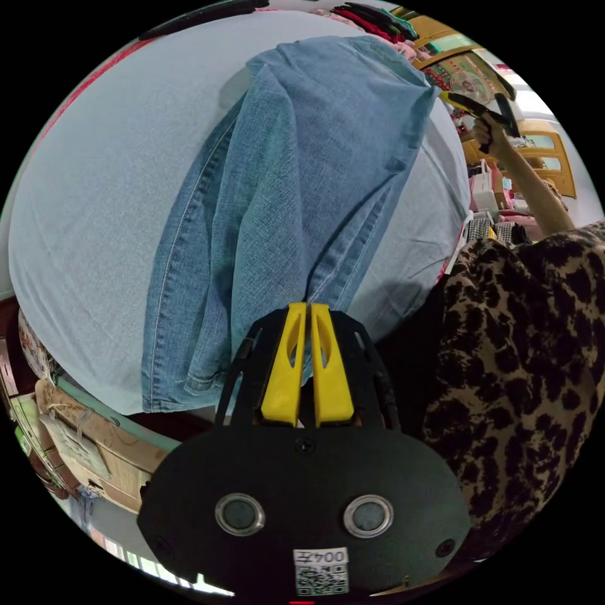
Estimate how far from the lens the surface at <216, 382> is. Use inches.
6.1 inches
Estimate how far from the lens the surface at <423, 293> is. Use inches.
10.0 inches
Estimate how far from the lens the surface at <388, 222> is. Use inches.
7.9 inches
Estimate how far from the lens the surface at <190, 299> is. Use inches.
5.8 inches
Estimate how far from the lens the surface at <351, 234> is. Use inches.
7.0 inches
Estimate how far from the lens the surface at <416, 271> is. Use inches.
9.4 inches
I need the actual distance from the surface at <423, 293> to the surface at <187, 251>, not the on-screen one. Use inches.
12.7 inches
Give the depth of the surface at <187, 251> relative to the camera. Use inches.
5.4 inches
